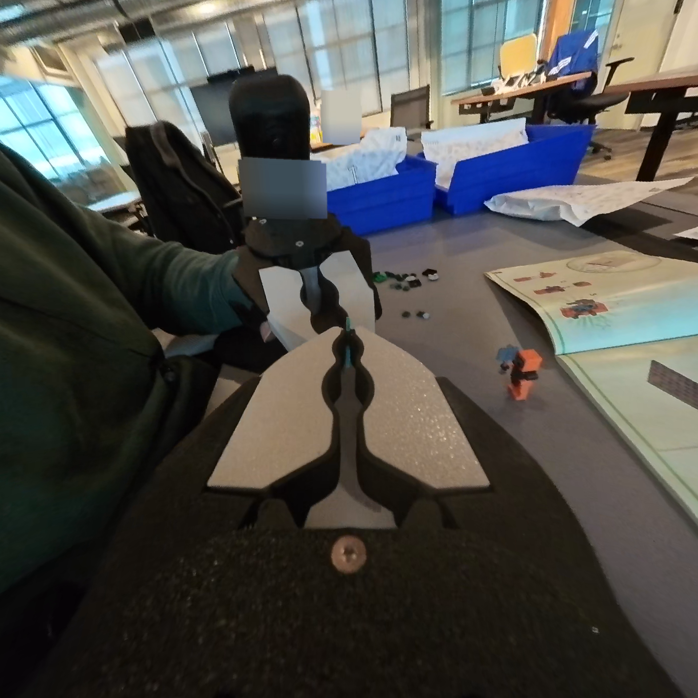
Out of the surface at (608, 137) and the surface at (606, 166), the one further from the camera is the surface at (608, 137).
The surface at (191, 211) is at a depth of 116 cm.
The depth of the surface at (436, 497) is 6 cm.
